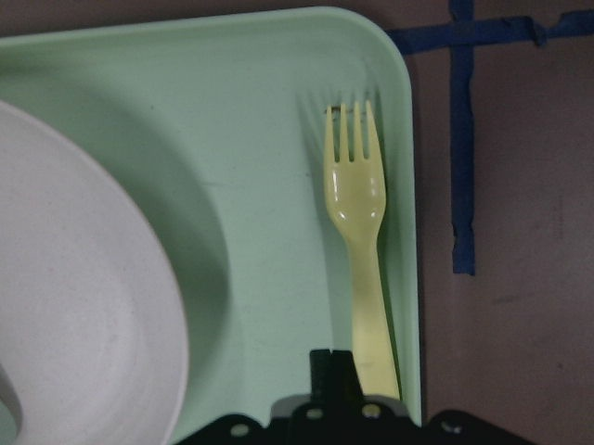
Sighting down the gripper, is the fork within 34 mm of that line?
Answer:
No
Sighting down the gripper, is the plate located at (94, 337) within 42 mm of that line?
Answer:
No
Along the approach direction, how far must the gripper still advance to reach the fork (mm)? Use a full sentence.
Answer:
The forward offset of the fork from the gripper's fingertips along the gripper's pointing direction is 24 mm.
